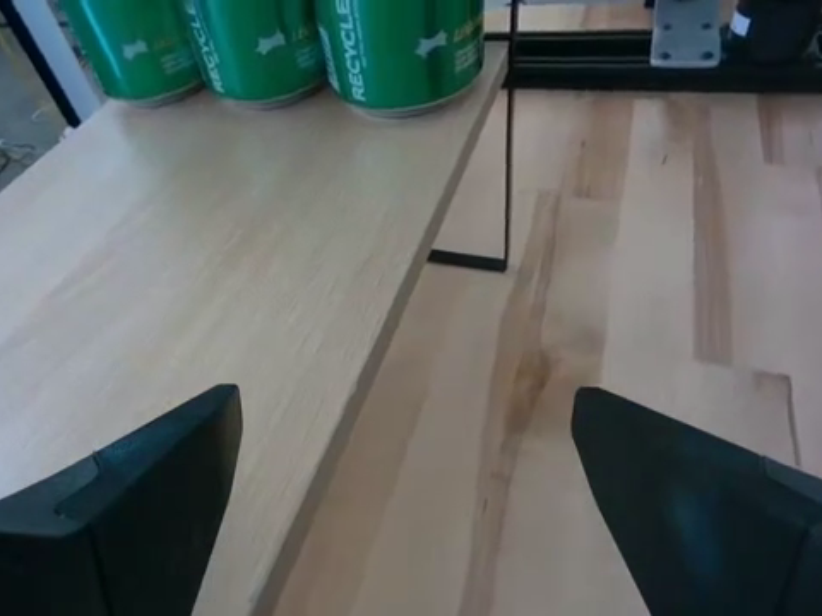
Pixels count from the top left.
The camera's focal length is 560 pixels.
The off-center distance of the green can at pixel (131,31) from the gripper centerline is 0.108 metres left.
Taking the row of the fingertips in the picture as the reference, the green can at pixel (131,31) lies above it.
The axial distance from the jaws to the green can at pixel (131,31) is 0.167 metres.
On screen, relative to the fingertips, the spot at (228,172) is higher.
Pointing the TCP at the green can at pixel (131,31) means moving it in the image up.
